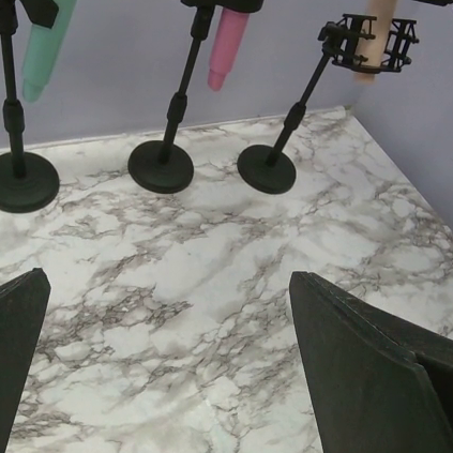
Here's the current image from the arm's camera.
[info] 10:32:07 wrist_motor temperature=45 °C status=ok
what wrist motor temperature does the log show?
45 °c
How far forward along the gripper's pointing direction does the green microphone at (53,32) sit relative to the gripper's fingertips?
approximately 0.331 m
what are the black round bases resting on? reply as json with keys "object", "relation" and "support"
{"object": "black round bases", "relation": "on", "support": "marble-patterned surface"}
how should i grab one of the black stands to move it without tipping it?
grip the pole low, near the base
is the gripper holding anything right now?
no, nothing between the fingers
